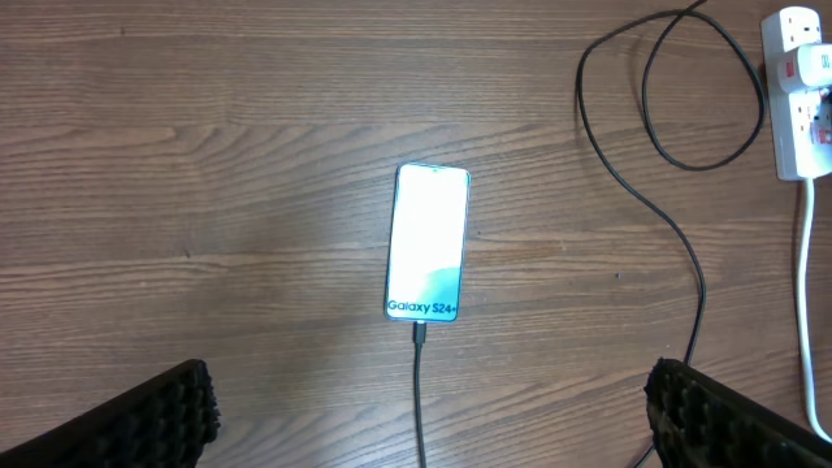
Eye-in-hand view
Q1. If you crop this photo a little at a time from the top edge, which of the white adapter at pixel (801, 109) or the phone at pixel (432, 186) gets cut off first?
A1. The white adapter.

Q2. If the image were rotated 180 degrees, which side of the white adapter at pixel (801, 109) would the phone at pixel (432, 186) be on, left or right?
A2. Right.

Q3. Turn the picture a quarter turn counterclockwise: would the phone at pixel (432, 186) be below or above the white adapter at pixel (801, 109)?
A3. Below.

